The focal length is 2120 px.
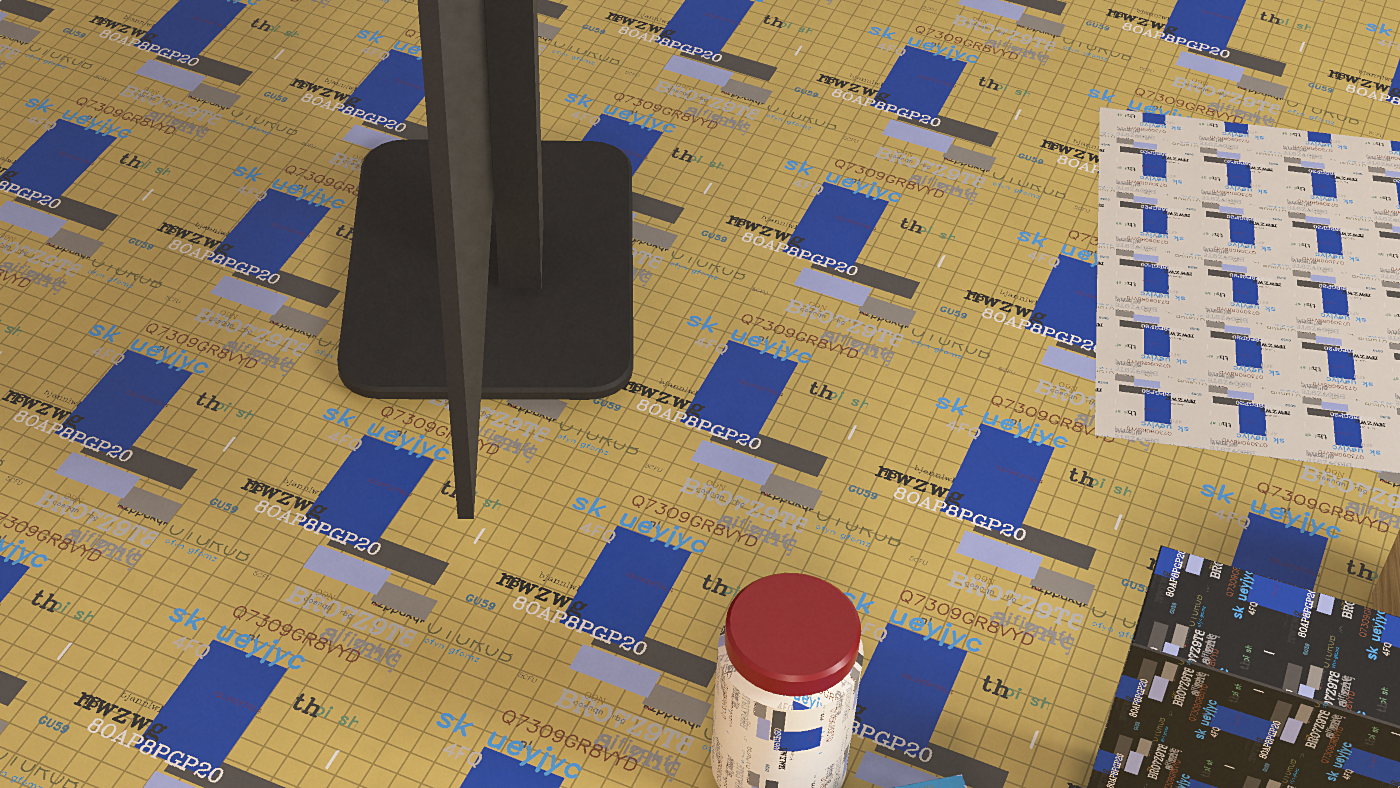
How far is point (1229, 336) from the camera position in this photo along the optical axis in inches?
49.75

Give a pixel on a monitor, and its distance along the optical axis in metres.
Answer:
(535, 250), 1.235 metres

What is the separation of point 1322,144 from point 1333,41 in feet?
0.378

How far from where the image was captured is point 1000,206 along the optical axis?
133.7cm

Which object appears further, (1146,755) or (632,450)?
(632,450)

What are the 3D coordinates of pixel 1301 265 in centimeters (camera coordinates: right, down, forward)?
(37.1, -7.9, 130.8)

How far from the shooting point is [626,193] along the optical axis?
131.8 centimetres

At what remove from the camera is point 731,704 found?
38.29 inches

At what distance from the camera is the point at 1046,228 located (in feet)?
4.344

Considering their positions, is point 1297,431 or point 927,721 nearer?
point 927,721

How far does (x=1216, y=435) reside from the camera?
1.208 m

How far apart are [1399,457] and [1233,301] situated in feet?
0.472

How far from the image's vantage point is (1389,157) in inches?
54.41

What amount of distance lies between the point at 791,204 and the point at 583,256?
0.470 ft

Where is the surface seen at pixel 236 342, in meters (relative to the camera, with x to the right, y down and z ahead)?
(-0.270, -0.030, 1.233)

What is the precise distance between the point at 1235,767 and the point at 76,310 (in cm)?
71.2

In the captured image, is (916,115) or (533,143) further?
(916,115)

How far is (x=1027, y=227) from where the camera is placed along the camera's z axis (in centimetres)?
132.4
